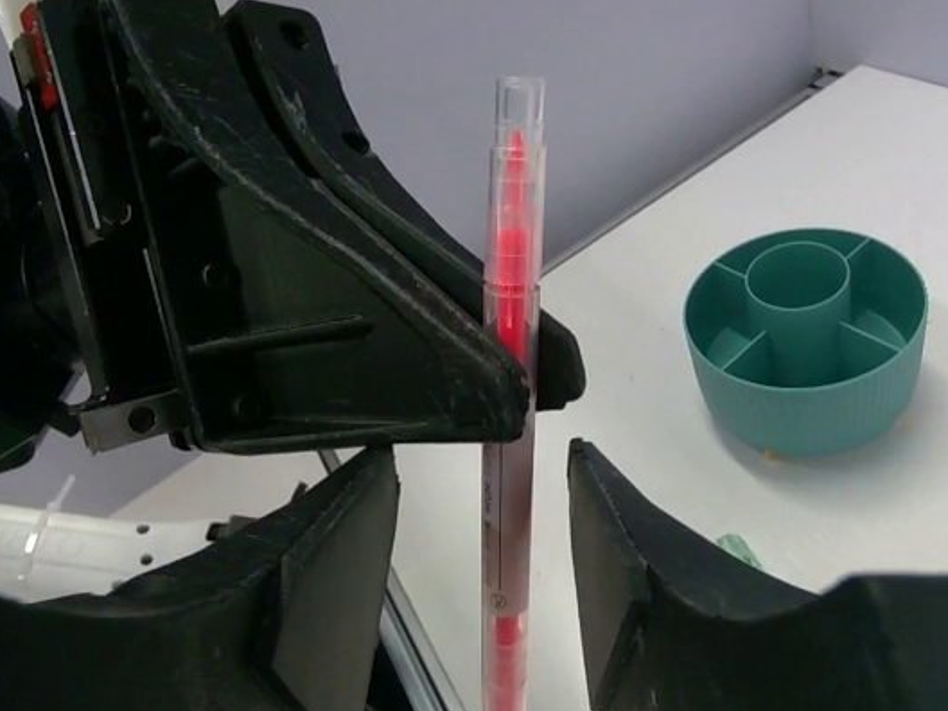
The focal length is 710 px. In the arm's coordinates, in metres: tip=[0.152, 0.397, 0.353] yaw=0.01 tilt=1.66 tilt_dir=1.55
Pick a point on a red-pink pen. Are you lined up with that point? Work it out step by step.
Red-pink pen: pixel (514, 257)
Spot straight below the gripper: (479, 458)
Error right in the picture ≈ 0.021 m
Error up in the picture ≈ 0.013 m
Picture right, in the arm's axes = (cos(yaw), sin(yaw)) = (cos(0.01), sin(0.01)) = (1.000, 0.010)
Picture up, in the arm's axes = (-sin(yaw), cos(yaw)) = (-0.010, 1.000)
Move = error right · picture right + error up · picture up = 0.021 · (1.000, 0.010) + 0.013 · (-0.010, 1.000) = (0.021, 0.013) m
Goal = tip + move = (0.152, 0.397) + (0.021, 0.013) = (0.173, 0.410) m
Distance to move = √(0.021² + 0.013²) = 0.025 m
Lined up (within 0.02 m)? 0.025 ≥ 0.02, so no
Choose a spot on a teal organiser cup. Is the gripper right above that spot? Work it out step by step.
Teal organiser cup: pixel (805, 320)
Spot straight below the gripper: (479, 458)
Error right in the picture ≈ 0.115 m
Error up in the picture ≈ 0.236 m
Picture right, in the arm's axes = (cos(yaw), sin(yaw)) = (cos(0.01), sin(0.01)) = (1.000, 0.010)
Picture up, in the arm's axes = (-sin(yaw), cos(yaw)) = (-0.010, 1.000)
Move = error right · picture right + error up · picture up = 0.115 · (1.000, 0.010) + 0.236 · (-0.010, 1.000) = (0.113, 0.237) m
Goal = tip + move = (0.152, 0.397) + (0.113, 0.237) = (0.265, 0.634) m
Distance to move = √(0.113² + 0.237²) = 0.263 m
Lined up (within 0.02 m)? 0.263 ≥ 0.02, so no
